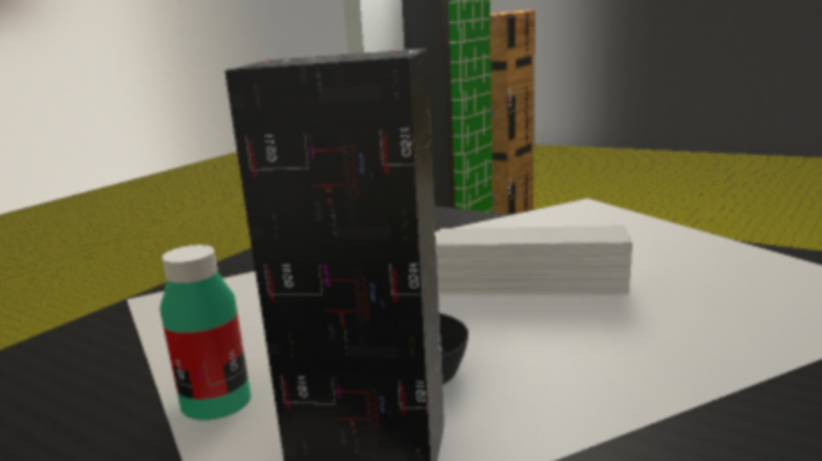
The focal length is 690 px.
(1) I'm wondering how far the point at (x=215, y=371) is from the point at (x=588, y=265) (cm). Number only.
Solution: 30.6
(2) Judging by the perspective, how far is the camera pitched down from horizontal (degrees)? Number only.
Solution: 17
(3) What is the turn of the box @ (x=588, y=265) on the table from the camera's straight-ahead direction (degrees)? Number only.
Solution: 81
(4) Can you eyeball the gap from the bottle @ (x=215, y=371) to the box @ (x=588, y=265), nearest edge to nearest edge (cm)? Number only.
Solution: 19.5
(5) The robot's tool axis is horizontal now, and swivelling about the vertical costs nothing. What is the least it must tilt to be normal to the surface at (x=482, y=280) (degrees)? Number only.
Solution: 0
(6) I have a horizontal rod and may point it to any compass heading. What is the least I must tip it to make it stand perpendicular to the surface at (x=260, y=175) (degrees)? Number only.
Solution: 0
